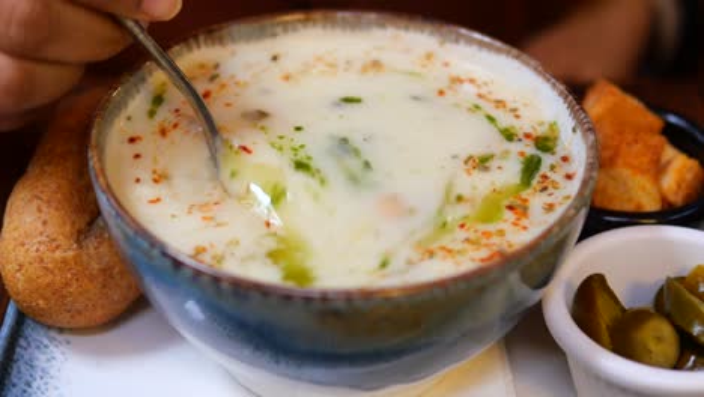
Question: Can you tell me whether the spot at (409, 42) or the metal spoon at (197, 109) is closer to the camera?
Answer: metal spoon at (197, 109)

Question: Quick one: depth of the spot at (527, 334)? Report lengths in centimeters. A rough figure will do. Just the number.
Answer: 40

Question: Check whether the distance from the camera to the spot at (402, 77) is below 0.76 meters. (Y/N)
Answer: Y

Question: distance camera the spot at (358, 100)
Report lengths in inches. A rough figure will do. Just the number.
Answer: 16

